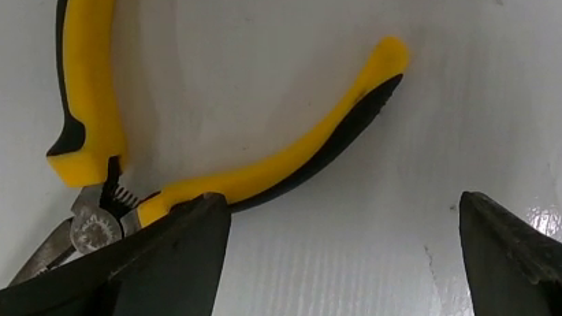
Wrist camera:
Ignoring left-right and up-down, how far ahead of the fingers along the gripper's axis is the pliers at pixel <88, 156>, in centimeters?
1.3 cm from the fingertips.

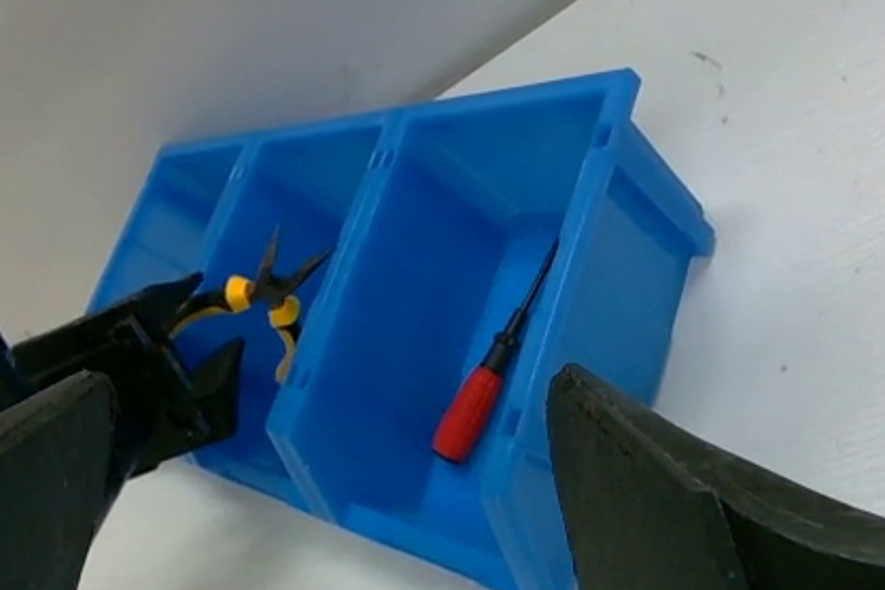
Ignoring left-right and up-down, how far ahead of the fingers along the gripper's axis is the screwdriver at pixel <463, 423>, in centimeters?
15.7 cm from the fingertips.

